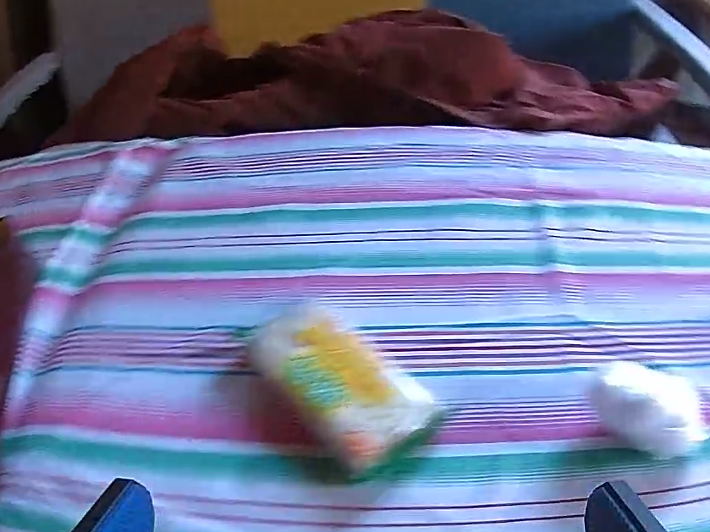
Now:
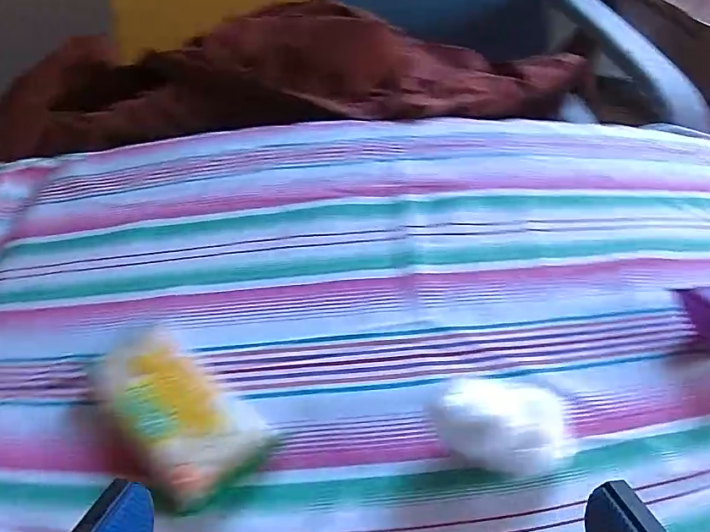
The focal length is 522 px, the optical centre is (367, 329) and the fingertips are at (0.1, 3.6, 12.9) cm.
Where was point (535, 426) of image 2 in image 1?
[679, 409]
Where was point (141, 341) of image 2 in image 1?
[302, 315]
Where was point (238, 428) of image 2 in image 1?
[408, 401]
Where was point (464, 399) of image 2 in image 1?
[620, 380]
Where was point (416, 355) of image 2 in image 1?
[563, 345]
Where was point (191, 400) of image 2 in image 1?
[359, 373]
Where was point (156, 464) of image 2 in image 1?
[325, 433]
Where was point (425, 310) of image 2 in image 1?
[567, 305]
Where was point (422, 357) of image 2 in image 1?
[569, 347]
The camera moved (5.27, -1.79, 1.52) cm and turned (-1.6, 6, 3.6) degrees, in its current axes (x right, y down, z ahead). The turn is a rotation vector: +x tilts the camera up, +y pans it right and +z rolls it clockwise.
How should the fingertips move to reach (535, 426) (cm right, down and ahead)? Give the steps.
In image 1: (679, 409)
Lens distortion: too large to triangulate
Estimated depth ≈ 20.2 cm
Right of the camera ≈ 6.8 cm
Down from the camera ≈ 3.9 cm
From the fingertips = (right, down, depth) − fingertips = (6.8, 3.9, 20.2) − (0.1, 3.6, 12.9) = (6.7, 0.3, 7.3) cm
Between the fingers? no
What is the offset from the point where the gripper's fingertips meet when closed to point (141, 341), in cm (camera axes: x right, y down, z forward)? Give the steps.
In image 1: (302, 315)
Lens distortion: too large to triangulate
Estimated depth ≈ 24.4 cm
Right of the camera ≈ -11.3 cm
Down from the camera ≈ 0.6 cm
From the fingertips = (right, down, depth) − fingertips = (-11.3, 0.6, 24.4) − (0.1, 3.6, 12.9) = (-11.4, -3.0, 11.5) cm
Between the fingers? no
